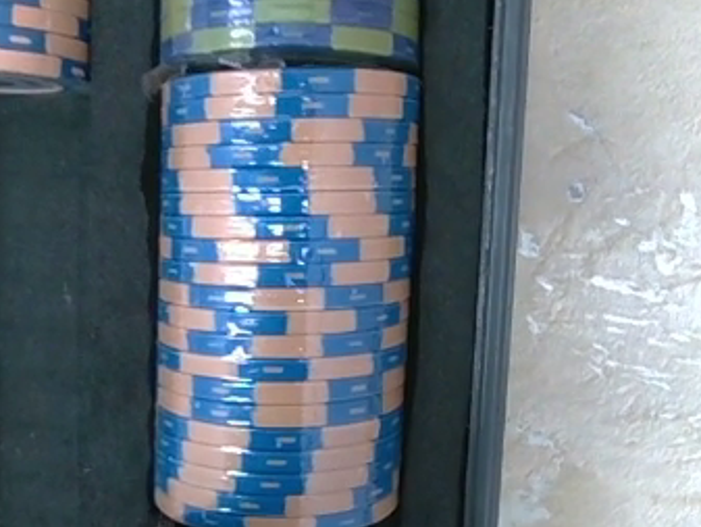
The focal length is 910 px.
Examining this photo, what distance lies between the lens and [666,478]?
19.1 cm

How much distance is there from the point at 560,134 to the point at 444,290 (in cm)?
6.2

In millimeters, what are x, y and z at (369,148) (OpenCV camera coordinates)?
(2, -16, 129)

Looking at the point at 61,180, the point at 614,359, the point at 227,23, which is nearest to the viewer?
the point at 227,23

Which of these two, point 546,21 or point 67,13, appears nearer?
point 67,13

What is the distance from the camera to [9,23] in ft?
0.44

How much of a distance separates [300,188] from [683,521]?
0.12 metres

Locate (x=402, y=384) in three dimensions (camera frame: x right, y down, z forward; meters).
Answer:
(0.007, 0.019, 0.142)

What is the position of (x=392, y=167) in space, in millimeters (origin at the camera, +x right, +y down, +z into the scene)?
(5, -14, 132)

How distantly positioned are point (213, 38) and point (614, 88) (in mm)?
93

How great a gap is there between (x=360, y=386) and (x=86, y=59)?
6.9 centimetres

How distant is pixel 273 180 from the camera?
126 mm

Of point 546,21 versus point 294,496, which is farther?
point 546,21

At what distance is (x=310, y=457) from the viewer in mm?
130

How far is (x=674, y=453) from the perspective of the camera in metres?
0.19

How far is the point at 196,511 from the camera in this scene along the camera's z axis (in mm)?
133

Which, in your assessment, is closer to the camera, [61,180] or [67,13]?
[67,13]

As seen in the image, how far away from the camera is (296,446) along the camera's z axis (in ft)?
0.42

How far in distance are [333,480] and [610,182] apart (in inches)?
3.59

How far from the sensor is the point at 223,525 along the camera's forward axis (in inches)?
5.17

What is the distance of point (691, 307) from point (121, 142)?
11.6 centimetres

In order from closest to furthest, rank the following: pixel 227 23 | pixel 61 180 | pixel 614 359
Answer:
pixel 227 23 < pixel 61 180 < pixel 614 359

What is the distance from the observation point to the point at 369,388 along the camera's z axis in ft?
0.44
